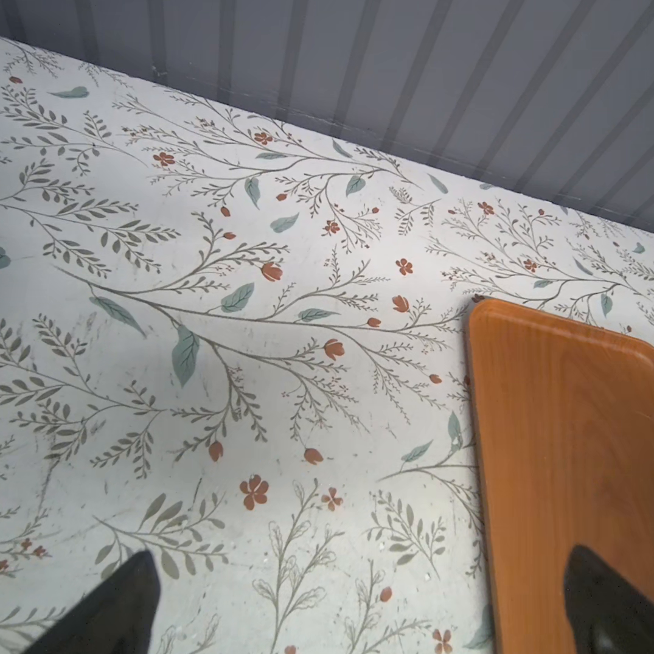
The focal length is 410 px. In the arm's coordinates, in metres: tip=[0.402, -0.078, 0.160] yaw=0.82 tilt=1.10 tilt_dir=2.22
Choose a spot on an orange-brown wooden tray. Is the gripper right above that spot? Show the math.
Orange-brown wooden tray: at (595, 462)
Where the gripper would land: (268, 606)
Error right in the image ≈ 0.235 m
Error up in the image ≈ 0.091 m
Image right, in the arm's axes = (cos(yaw), sin(yaw)) = (cos(0.82), sin(0.82)) = (0.682, 0.731)
Image up, in the arm's axes = (-sin(yaw), cos(yaw)) = (-0.731, 0.682)
Move = error right · image right + error up · image up = 0.235 · (0.682, 0.731) + 0.091 · (-0.731, 0.682) = (0.094, 0.234) m
Target = tip + move = (0.402, -0.078) + (0.094, 0.234) = (0.496, 0.156) m
Distance to move = √(0.094² + 0.234²) = 0.252 m
Lined up (within 0.02 m)? 0.252 ≥ 0.02, so no
